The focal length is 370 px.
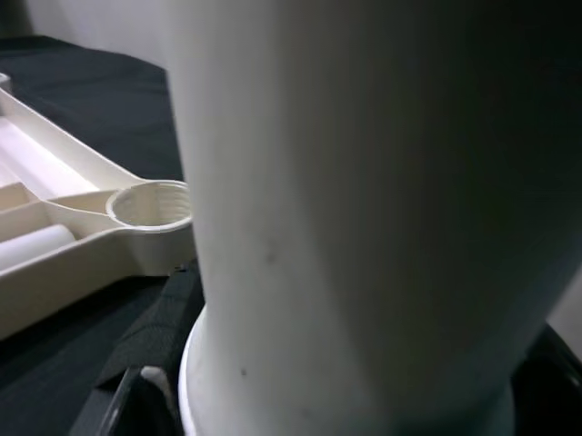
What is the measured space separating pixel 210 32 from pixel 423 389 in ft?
0.189

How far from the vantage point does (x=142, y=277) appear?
201 mm

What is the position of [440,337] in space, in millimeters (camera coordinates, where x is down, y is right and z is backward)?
(17, 20, -51)

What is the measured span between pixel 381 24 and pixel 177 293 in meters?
0.062

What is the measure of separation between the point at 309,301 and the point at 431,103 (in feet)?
0.093

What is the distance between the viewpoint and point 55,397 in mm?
145

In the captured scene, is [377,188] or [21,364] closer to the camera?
[377,188]

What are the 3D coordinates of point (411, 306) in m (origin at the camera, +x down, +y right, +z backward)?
(0.012, 0.015, -0.048)

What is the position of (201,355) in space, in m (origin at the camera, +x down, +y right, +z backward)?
(0.025, -0.017, -0.064)

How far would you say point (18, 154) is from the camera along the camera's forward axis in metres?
0.329

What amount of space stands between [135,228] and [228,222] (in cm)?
15.7

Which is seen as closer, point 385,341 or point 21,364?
point 385,341

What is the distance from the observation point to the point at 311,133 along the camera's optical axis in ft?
0.135

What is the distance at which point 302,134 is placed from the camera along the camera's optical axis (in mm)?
41

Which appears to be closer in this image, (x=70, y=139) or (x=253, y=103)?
(x=253, y=103)

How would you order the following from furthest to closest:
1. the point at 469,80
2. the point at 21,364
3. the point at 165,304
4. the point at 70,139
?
1. the point at 70,139
2. the point at 21,364
3. the point at 165,304
4. the point at 469,80

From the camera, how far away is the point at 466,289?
0.048 meters

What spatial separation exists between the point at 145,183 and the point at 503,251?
22.0 cm

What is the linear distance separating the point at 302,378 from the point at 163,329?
2.8 centimetres

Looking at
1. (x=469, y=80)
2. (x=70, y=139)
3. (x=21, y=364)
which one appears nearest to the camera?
(x=469, y=80)

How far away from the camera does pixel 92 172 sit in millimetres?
284

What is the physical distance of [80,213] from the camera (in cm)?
20.8

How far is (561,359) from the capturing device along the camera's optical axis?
6.0 centimetres
